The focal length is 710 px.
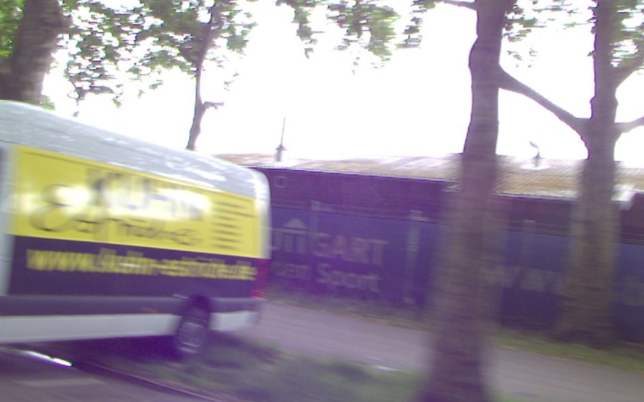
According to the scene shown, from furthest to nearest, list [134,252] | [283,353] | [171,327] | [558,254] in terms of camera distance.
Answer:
[558,254]
[283,353]
[171,327]
[134,252]

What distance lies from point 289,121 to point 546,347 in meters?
14.5

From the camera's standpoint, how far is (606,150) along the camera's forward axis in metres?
13.0

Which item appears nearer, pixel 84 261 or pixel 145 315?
pixel 84 261

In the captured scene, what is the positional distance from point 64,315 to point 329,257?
10197mm

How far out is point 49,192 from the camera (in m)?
7.04

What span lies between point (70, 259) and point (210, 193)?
2451mm

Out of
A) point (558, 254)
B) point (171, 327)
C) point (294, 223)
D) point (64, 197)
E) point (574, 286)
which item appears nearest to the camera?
point (64, 197)

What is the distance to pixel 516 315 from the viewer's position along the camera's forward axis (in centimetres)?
1472

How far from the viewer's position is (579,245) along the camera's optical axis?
13.0m

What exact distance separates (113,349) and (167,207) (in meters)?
2.03

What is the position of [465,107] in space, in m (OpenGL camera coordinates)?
(1.37, 0.85, -6.84)

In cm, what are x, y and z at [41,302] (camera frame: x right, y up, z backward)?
(-279, -97, -691)

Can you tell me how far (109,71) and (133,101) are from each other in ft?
3.62

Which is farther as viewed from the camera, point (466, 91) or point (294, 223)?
point (294, 223)

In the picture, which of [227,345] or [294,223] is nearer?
[227,345]

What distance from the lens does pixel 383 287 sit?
1624 cm

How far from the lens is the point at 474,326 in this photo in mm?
6684

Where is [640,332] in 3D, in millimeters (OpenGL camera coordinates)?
(6067, -2422, -13453)

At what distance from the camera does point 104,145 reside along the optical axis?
25.4 ft

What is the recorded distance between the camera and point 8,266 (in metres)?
6.62

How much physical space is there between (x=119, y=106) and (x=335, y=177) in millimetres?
6876

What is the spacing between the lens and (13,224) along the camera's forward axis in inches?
263
